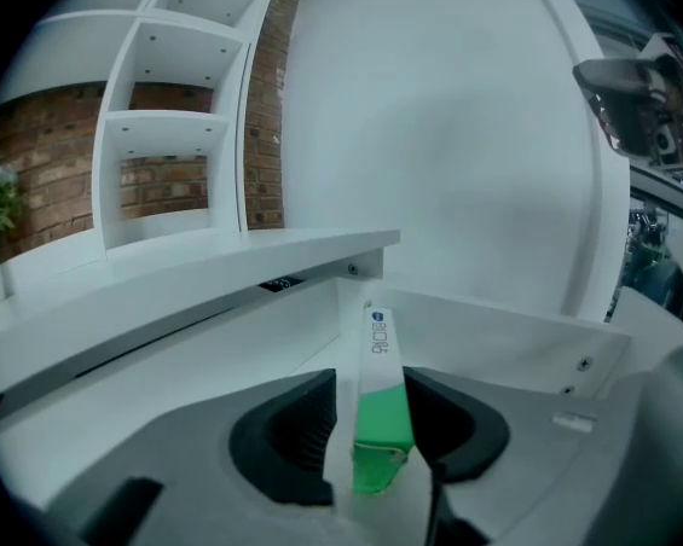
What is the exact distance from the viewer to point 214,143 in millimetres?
378

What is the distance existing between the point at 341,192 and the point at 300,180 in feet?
0.70

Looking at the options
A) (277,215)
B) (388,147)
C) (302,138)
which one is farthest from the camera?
(277,215)

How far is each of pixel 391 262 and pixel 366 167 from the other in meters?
0.30

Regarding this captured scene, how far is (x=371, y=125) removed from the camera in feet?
1.52

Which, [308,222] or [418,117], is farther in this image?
[308,222]

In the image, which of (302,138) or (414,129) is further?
(302,138)

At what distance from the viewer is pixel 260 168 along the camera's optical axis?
2.201ft

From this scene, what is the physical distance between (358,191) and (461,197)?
30.4 cm

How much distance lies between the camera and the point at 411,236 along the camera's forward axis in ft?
1.60

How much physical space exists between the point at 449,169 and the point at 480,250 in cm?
22.1

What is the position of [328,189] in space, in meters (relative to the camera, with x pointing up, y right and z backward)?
(0.297, -0.050, -0.619)

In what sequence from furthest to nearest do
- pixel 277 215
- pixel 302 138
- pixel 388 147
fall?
pixel 277 215, pixel 302 138, pixel 388 147

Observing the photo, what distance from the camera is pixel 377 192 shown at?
514mm

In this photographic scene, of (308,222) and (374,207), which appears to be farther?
(308,222)

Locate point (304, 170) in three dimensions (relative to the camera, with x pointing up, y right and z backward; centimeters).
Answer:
(39.7, -15.0, -66.3)

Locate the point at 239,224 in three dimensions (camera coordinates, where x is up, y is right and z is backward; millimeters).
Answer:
(112, -231, -389)

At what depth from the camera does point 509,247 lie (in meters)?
0.34

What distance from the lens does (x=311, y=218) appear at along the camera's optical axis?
700mm

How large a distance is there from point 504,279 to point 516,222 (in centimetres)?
14.6

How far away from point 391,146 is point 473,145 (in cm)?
22.0

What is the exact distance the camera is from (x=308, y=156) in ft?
2.07

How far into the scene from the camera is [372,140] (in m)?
0.48
